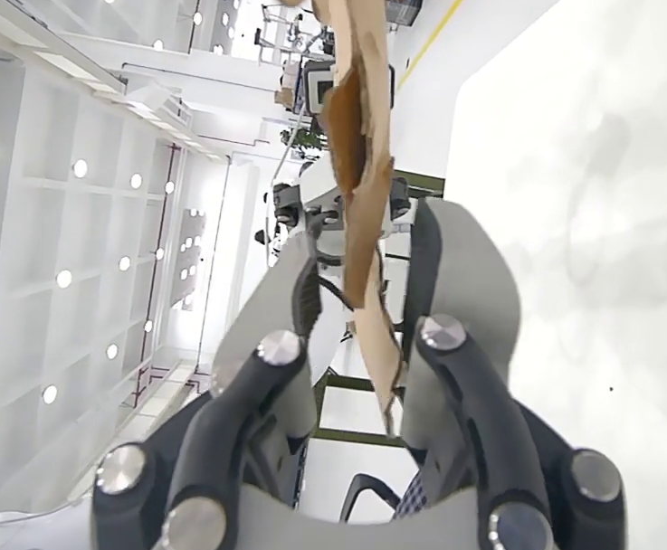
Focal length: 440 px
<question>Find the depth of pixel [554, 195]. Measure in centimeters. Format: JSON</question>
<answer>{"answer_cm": 38.0}</answer>
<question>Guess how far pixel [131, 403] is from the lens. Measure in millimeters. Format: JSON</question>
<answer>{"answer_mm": 6666}</answer>
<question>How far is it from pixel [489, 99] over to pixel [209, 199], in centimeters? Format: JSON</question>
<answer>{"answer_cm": 687.5}</answer>
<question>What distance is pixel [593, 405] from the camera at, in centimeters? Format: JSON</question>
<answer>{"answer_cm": 30.7}</answer>
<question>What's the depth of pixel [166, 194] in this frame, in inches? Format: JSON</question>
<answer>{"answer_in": 279.4}</answer>
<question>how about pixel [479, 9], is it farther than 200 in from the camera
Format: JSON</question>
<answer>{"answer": false}</answer>
